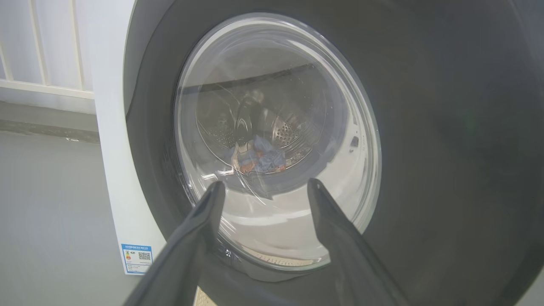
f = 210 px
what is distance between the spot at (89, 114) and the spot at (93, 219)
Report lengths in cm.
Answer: Just about 66.9 cm.
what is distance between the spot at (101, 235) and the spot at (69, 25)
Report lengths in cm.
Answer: Just about 85.7 cm.
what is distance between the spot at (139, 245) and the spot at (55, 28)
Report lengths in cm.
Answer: Just about 99.3 cm.
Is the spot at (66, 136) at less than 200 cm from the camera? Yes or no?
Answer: yes
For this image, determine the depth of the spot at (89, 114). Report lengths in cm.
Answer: Estimated at 103.5 cm.
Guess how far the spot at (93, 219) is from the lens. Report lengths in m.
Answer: Maybe 0.647 m.
